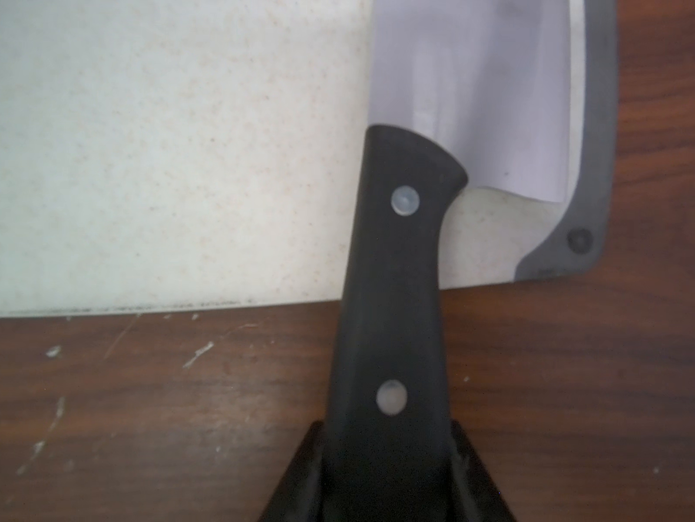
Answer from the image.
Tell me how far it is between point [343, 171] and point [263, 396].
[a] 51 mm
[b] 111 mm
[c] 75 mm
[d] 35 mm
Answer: c
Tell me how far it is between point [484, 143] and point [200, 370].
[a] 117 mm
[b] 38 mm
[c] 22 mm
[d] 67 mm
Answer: a
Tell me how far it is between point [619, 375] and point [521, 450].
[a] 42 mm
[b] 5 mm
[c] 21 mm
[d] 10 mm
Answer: a
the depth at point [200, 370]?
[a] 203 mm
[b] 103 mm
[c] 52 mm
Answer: b
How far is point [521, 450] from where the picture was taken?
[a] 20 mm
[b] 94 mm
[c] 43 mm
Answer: b
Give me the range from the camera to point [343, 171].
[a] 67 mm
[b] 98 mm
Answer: b
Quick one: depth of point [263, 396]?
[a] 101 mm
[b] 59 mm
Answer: a
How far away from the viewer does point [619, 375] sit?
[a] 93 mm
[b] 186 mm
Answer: a
